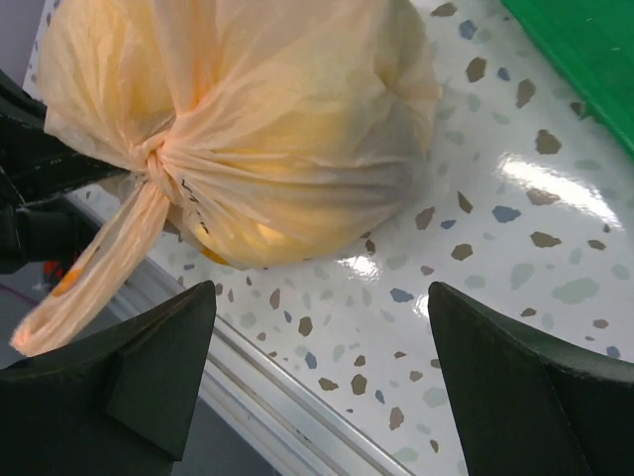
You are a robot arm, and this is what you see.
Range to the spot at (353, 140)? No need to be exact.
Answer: Its depth is about 9 inches.
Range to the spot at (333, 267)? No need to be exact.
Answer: Its depth is about 14 inches.
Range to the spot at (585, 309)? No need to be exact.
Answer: Its depth is about 10 inches.
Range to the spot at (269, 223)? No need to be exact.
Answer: Its depth is about 10 inches.
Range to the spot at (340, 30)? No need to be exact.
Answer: Its depth is about 8 inches.
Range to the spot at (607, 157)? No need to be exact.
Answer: Its depth is about 10 inches.
